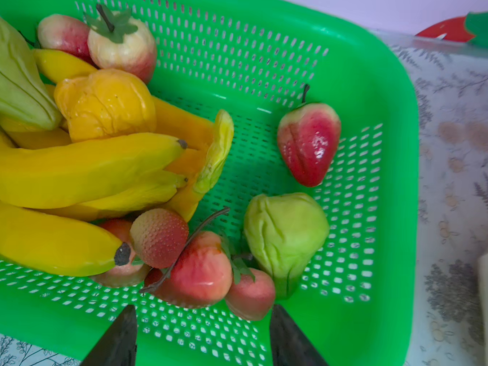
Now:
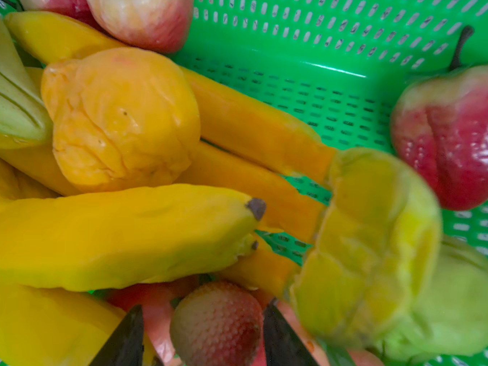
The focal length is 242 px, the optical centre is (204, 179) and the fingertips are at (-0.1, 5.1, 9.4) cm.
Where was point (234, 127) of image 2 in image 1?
[178, 125]
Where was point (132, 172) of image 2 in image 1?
[116, 132]
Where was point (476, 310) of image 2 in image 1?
[305, 222]
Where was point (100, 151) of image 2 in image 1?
[100, 116]
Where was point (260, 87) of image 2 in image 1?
[200, 112]
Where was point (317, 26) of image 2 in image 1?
[232, 78]
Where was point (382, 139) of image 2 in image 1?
[275, 148]
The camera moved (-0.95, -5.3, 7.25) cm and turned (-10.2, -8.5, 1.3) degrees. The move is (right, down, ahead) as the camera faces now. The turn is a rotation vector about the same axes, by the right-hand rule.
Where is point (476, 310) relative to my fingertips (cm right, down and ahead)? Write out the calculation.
In image 1: (305, 222)
Lens distortion: small
Corrected for the turn = (305, 222) rotated by (10.2, 8.5, -1.3) degrees = (349, 177)
Shift in y = 177 − 310 = -133 px
Pixels from centre = 177 − 179 = -2 px
Depth = (focal length × move down − pixels from centre × move ahead) / shift = (242 × (-5.3) − (-2) × 7.25) / (-133) = (-1282.6 − (-14.5)) / (-133) = -1268.1 / (-133) = 9.5 cm
Right of the camera ≈ 10.7 cm
Down from the camera ≈ 4.8 cm
From the fingertips = (right, down, depth) − fingertips = (10.7, 4.8, 9.5) − (-0.1, 5.1, 9.4) = (10.8, -0.3, 0.1) cm
Between the fingers? no
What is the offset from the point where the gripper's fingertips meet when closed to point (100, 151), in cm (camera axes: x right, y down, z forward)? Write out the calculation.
In image 1: (100, 116)
Lens distortion: small, but non-square pixels can throw off triangulation
Depth by eye ≈ 8.6 cm
Right of the camera = (x − centre x) × depth / focal length = (100 − 204) × 8.6 / 242 = -3.7 cm
Down from the camera = (y − centre y) × depth / focal length = (151 − 179) × 8.6 / 242 = -1.0 cm
From the fingertips = (right, down, depth) − fingertips = (-3.7, -1.0, 8.6) − (-0.1, 5.1, 9.4) = (-3.6, -6.1, -0.8) cm
Between the fingers? no
